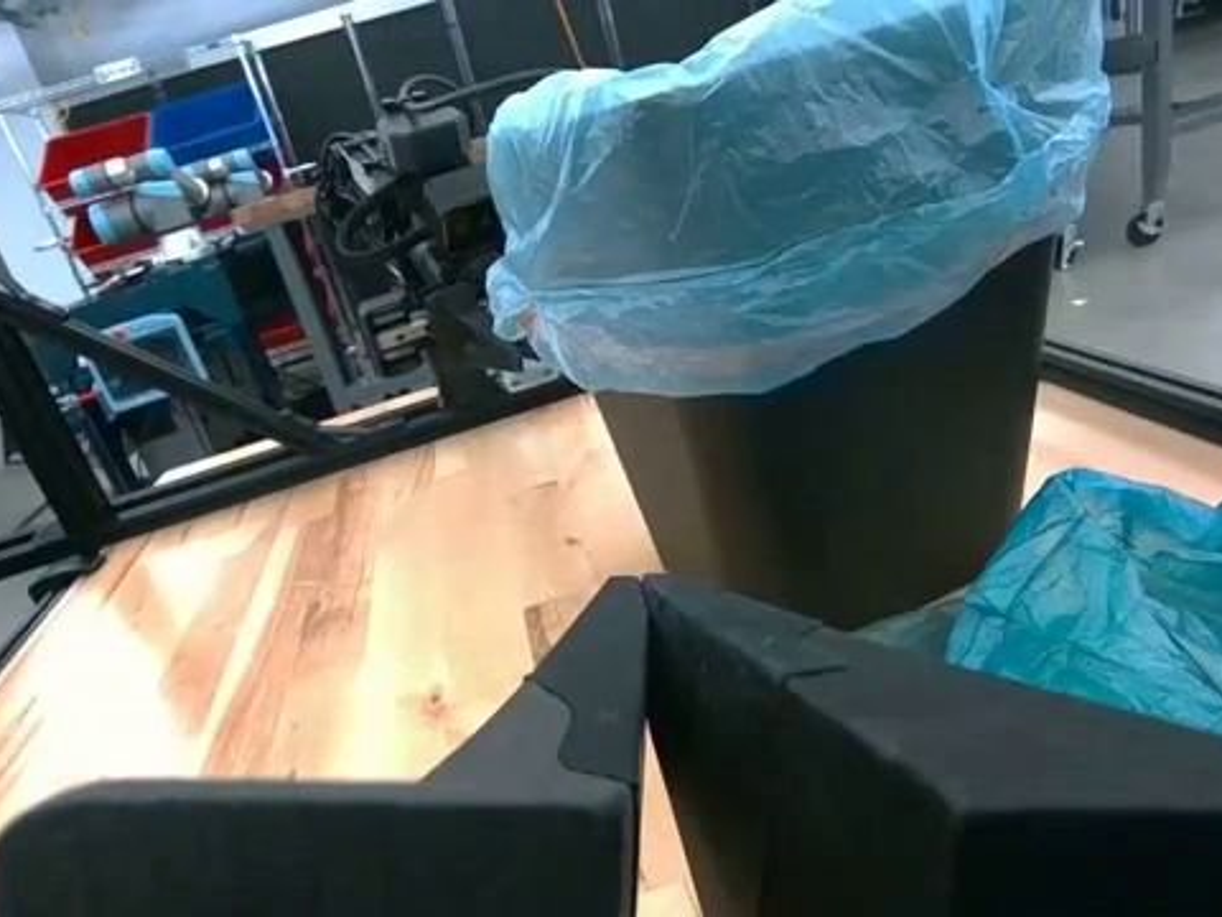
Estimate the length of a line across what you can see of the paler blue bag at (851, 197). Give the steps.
Actual span: about 20.4 cm
Edge pixels: (495, 197), (1083, 197)
Span in the image = 1083 - 495 = 588 px
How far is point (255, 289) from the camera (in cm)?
268.2
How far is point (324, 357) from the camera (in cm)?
268.2
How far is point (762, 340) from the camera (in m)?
0.27
